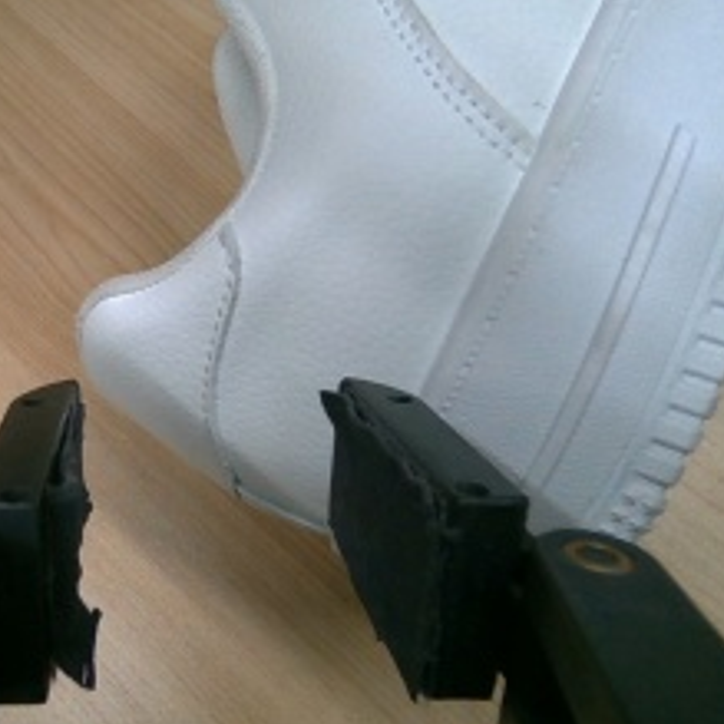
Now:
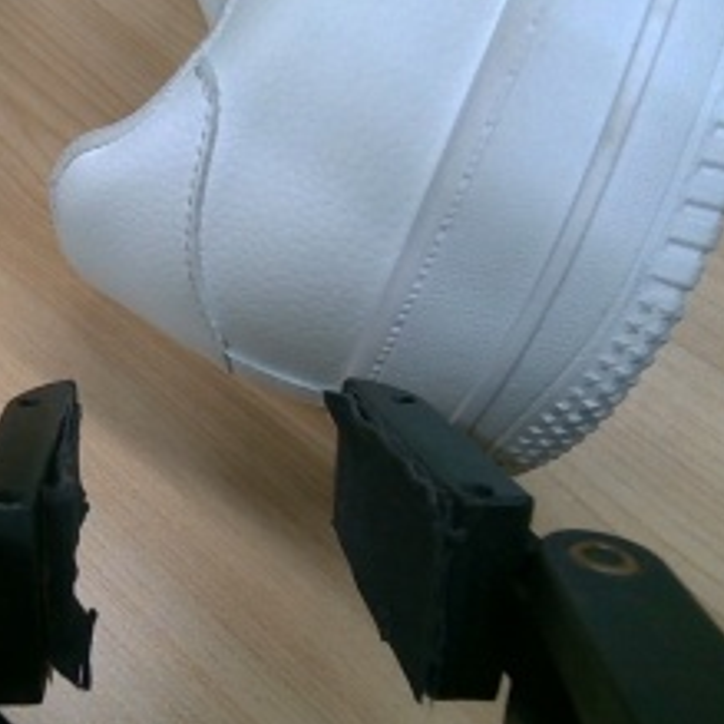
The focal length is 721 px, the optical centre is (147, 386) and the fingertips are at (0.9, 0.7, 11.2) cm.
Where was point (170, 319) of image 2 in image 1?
[186, 450]
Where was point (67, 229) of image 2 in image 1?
[92, 361]
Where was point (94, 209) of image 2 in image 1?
[118, 351]
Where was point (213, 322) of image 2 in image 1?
[225, 462]
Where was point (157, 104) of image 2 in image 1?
[181, 263]
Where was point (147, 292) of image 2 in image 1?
[165, 425]
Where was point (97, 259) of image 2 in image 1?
[119, 391]
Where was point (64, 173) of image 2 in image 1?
[91, 311]
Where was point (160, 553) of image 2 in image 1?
[163, 652]
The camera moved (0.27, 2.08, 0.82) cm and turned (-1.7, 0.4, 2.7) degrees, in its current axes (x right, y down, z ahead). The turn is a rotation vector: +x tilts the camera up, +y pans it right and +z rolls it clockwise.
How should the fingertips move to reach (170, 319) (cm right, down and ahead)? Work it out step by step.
In image 1: (186, 450)
Lens distortion: small
With the camera's turn undone = (186, 450) rotated by (1.7, -0.4, -2.7) degrees = (183, 427)
Shift in y = 427 - 319 = 108 px
Pixels from centre = 427 - 386 = 41 px
Depth = (focal length * move down - pixels from centre * move ahead) / shift = (721 * 2.08 - 41 * 0.82) / 108 = (1499.68 - 33.62) / 108 = 1466.06 / 108 = 13.6 cm
Right of the camera = (x - centre x) * depth / focal length = (170 - 147) * 13.6 / 721 = 0.4 cm
Down from the camera = (y - centre y) * depth / focal length = (319 - 386) * 13.6 / 721 = -1.3 cm
From the fingertips = (right, down, depth) - fingertips = (0.4, -1.3, 13.6) - (0.9, 0.7, 11.2) = (-0.5, -2.0, 2.4) cm
Is that point where the fingertips would close? no
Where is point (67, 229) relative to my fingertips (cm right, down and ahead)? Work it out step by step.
In image 1: (92, 361)
Lens distortion: small
With the camera's turn undone = (92, 361) rotated by (1.7, -0.4, -2.7) degrees = (85, 342)
Shift in y = 342 - 229 = 113 px
Pixels from centre = 342 - 386 = -44 px
Depth = (focal length * move down - pixels from centre * move ahead) / shift = (721 * 2.08 - (-44) * 0.82) / 113 = (1499.68 - (-36.08)) / 113 = 1535.76 / 113 = 13.6 cm
Right of the camera = (x - centre x) * depth / focal length = (67 - 147) * 13.6 / 721 = -1.5 cm
Down from the camera = (y - centre y) * depth / focal length = (229 - 386) * 13.6 / 721 = -3.0 cm
From the fingertips = (right, down, depth) - fingertips = (-1.5, -3.0, 13.6) - (0.9, 0.7, 11.2) = (-2.4, -3.7, 2.4) cm
Is that point where the fingertips would close? no
